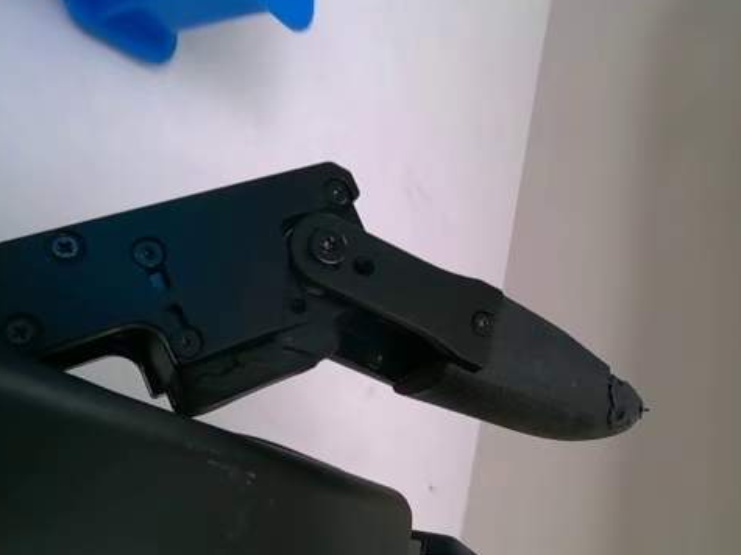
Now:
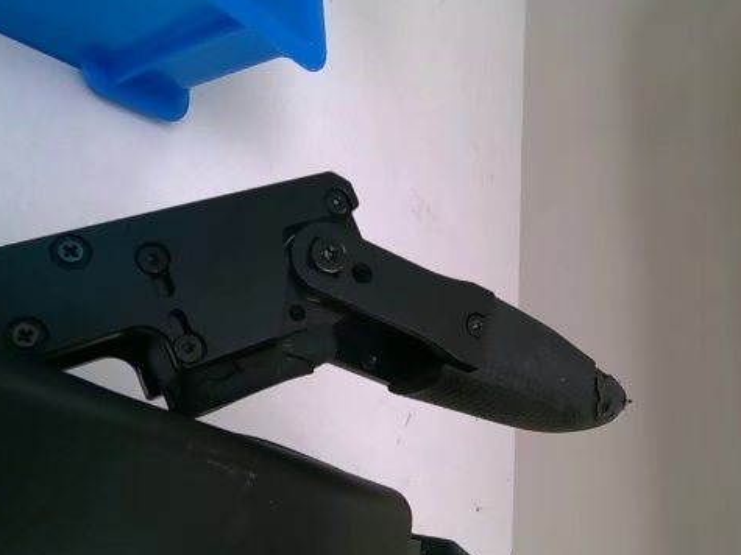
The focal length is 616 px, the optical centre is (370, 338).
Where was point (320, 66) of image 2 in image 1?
[306, 27]
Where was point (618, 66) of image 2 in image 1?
[638, 67]
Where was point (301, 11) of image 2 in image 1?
out of view
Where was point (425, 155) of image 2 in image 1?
[424, 132]
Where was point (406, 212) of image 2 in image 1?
[396, 188]
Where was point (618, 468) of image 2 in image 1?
[576, 467]
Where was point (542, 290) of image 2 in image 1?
[534, 281]
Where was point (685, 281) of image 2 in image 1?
[670, 293]
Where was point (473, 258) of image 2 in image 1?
[462, 242]
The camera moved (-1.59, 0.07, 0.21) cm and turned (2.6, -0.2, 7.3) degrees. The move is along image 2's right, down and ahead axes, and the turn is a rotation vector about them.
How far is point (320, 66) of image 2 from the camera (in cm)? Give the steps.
Same point in image 1: (306, 27)
Lens distortion: small
Without the rotation = (306, 27) rotated by (-2.6, 0.2, -7.3) degrees = (273, 72)
Shift in x = 273 − 320 = -47 px
Pixels from centre = 273 − 370 = -97 px
Depth = (focal length × move right − pixels from centre × move ahead) / shift = (616 × (-1.59) − (-97) × 0.21) / (-47) = (-979.44 − (-20.37)) / (-47) = -959.07 / (-47) = 20.4 cm
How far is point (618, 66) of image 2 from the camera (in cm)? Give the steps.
Same point in image 1: (638, 67)
Lens distortion: small
Without the rotation = (638, 67) rotated by (-2.6, 0.2, -7.3) degrees = (601, 68)
Shift in x = 601 − 618 = -17 px
Pixels from centre = 601 − 370 = 231 px
Depth = (focal length × move right − pixels from centre × move ahead) / shift = (616 × (-1.59) − 231 × 0.21) / (-17) = (-979.44 − 48.51) / (-17) = -1027.95 / (-17) = 60.5 cm
